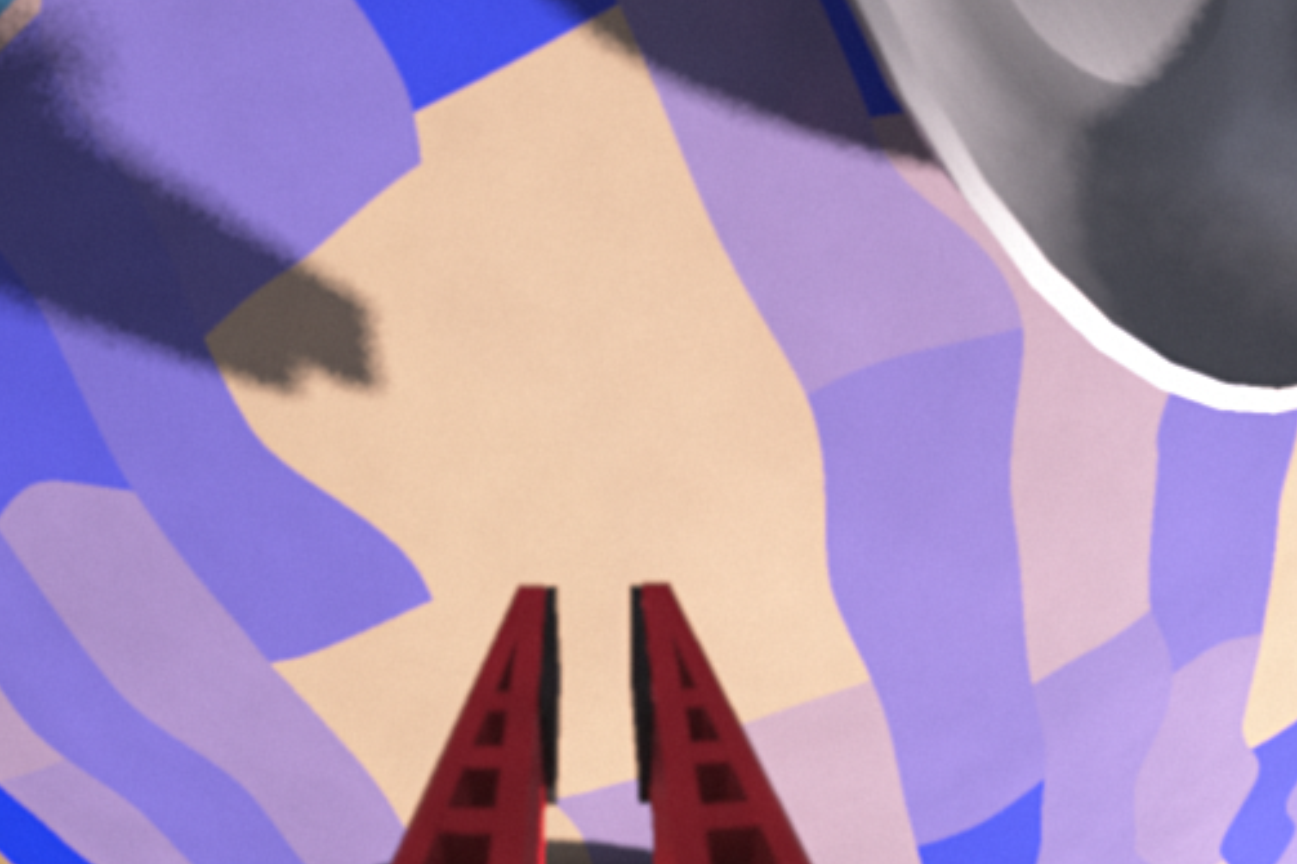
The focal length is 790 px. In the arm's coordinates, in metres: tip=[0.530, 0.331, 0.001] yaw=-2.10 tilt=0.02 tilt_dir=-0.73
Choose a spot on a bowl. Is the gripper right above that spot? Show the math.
Bowl: at (1159, 81)
Going straight down, the gripper lands at: (590, 475)
Gap right in the picture ≈ 0.108 m
Gap up in the picture ≈ 0.079 m
Picture right, in the arm's axes = (cos(yaw), sin(yaw)) = (cos(-2.10), sin(-2.10)) = (-0.505, -0.863)
Picture up, in the arm's axes = (-sin(yaw), cos(yaw)) = (0.863, -0.505)
Move = gap right * picture right + gap up * picture up = 0.108 * (-0.505, -0.863) + 0.079 * (0.863, -0.505) = (0.014, -0.133) m
New position = tip + move = (0.530, 0.331) + (0.014, -0.133) = (0.544, 0.198) m
Length of the move = sqrt(0.014^2 + (-0.133)^2) = 0.134 m
Lined up (within 0.02 m)? 0.134 >= 0.02, so no
